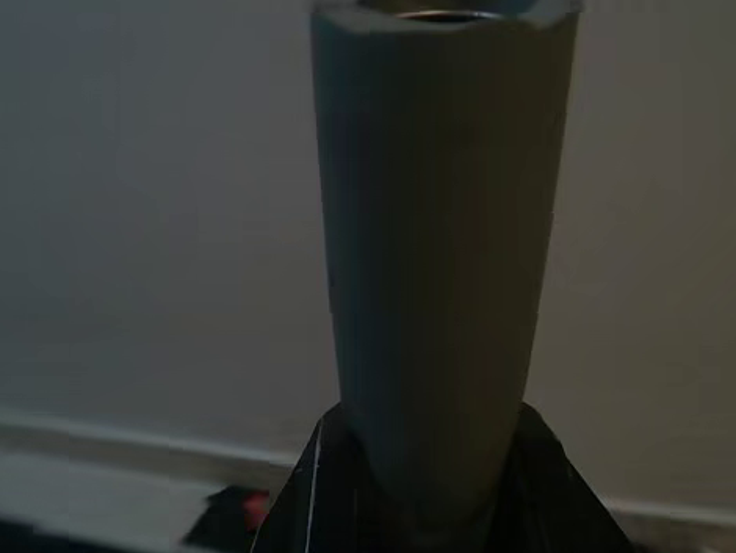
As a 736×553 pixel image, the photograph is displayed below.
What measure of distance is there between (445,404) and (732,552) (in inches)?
37.98

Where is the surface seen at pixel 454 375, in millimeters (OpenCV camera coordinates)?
(9, 10, 65)

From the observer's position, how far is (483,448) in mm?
72

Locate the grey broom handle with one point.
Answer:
(442, 271)

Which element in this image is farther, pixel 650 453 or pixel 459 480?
pixel 650 453

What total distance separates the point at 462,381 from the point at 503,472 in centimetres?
1.7

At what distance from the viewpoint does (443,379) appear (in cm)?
6.5

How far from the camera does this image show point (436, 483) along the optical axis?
72mm

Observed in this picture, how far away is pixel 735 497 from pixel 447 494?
908mm

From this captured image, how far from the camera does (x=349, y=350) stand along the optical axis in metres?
0.068

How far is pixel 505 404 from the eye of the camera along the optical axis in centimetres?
7.0

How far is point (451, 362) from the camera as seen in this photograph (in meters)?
0.064

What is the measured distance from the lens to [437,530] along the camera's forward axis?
0.078 metres

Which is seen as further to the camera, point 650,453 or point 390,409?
point 650,453

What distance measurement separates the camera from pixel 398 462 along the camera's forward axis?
7.1 centimetres

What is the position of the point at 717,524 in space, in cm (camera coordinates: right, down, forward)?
(45.8, 32.4, 82.5)

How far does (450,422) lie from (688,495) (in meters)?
0.909
